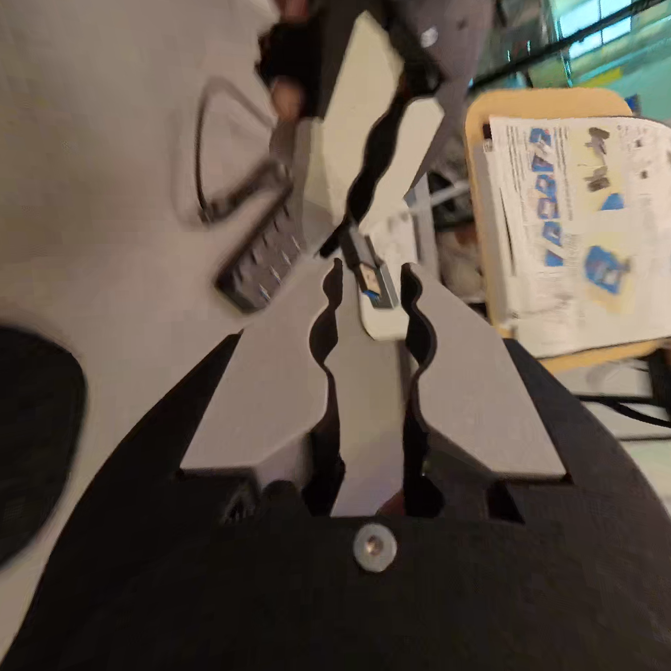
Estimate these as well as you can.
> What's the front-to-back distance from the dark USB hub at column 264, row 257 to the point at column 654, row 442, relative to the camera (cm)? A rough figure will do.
Estimated 81 centimetres.
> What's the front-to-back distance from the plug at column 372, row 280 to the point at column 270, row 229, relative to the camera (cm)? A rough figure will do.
Estimated 18 centimetres.
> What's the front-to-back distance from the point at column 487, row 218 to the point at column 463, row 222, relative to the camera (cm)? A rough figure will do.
Estimated 160 centimetres.
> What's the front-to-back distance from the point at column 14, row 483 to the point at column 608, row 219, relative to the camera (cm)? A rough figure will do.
Estimated 20 centimetres.
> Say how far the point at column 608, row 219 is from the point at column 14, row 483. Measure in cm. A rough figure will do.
Looks like 57 centimetres.
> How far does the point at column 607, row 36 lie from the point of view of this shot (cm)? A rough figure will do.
It's about 408 centimetres away.
